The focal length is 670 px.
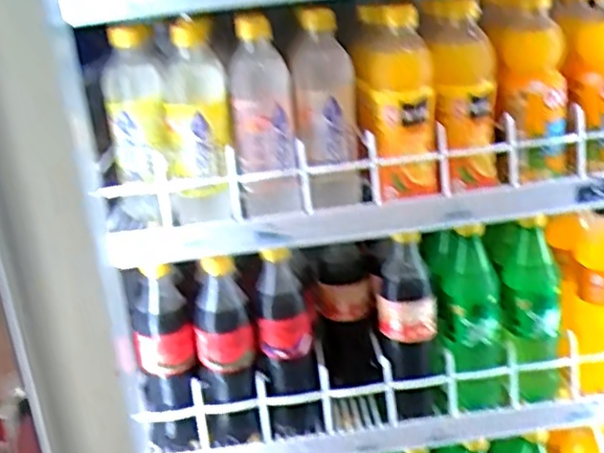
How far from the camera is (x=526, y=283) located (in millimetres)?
755

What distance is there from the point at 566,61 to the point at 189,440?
59.3cm

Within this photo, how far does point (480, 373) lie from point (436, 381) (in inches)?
2.05

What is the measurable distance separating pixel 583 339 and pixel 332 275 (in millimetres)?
304

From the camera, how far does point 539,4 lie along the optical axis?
0.676 m

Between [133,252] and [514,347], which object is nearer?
[133,252]

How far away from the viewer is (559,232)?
826 mm

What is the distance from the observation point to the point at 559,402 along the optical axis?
31.22 inches

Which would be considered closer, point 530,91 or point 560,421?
point 530,91

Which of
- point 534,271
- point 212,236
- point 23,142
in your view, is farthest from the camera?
point 534,271

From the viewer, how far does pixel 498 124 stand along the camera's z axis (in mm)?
718

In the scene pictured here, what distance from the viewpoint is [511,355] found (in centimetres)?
79.1

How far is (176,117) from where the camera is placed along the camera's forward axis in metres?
0.686

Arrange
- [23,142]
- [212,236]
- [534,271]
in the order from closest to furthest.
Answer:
[23,142]
[212,236]
[534,271]

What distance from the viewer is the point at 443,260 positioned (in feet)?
2.630

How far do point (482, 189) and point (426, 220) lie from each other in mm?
67

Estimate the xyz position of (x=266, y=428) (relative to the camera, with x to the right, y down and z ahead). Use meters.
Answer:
(-0.041, 0.233, 0.775)

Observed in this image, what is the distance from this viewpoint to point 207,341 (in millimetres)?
741

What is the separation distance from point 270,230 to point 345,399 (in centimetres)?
24.1

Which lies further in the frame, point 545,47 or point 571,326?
point 571,326

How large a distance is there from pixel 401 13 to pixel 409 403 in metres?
0.439

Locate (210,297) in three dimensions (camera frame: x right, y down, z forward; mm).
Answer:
(-98, 76, 716)

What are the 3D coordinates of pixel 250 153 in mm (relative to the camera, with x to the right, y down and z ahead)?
(-53, -75, 690)
